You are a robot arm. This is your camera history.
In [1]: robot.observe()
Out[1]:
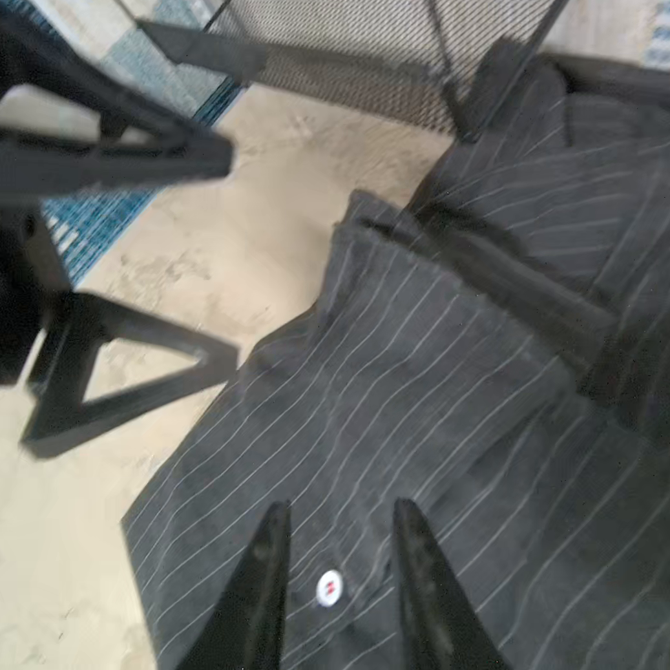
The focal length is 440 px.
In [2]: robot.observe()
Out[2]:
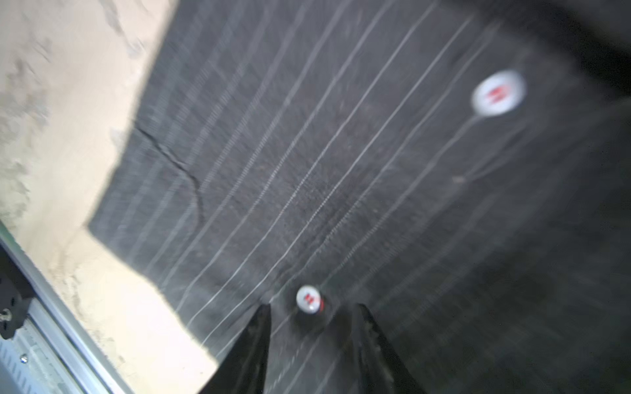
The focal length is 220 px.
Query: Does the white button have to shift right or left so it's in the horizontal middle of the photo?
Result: Left
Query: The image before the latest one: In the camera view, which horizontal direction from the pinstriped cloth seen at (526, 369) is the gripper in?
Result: Left
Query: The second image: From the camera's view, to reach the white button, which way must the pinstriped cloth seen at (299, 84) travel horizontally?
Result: Right
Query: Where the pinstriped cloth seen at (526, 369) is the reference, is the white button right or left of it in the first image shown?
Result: Left
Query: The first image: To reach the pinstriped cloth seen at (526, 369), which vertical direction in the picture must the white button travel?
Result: Up
